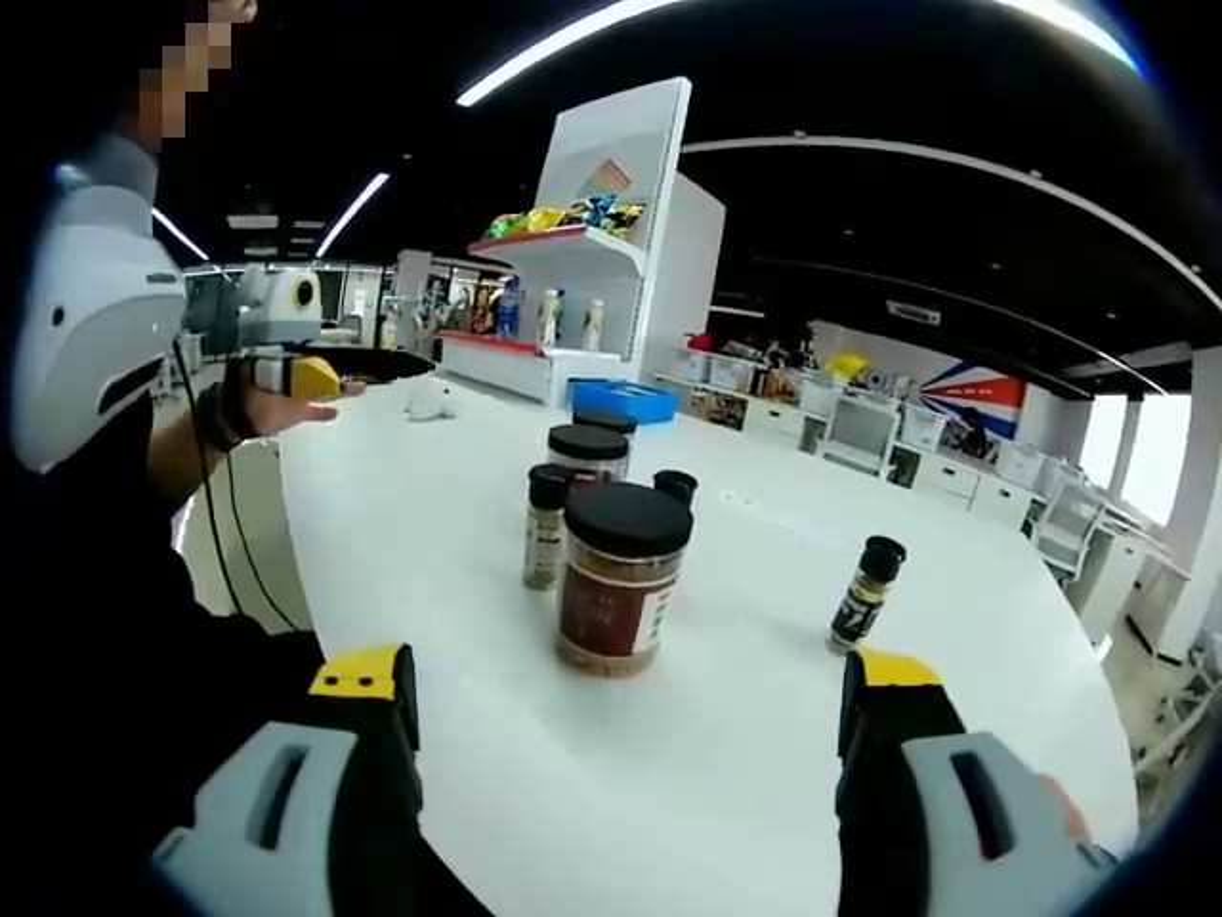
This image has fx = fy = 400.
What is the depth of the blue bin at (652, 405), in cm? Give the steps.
Actual size ≈ 31.9 cm
Edge pixels: (571, 388), (675, 411)
Size in the image = √((675 - 571)² + (411 - 388)²) = 107 px
Distance = focal length · actual size / size in the image = 400 · 31.9 / 107 = 119.3 cm
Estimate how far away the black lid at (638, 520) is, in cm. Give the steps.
Actual size ≈ 8.0 cm
Edge pixels: (566, 520), (692, 520)
Size in the image = 692 - 566 = 126 px
Distance = focal length · actual size / size in the image = 400 · 8.0 / 126 = 25.4 cm
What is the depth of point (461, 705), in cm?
20.7
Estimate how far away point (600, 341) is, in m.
1.371
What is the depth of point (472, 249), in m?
1.358
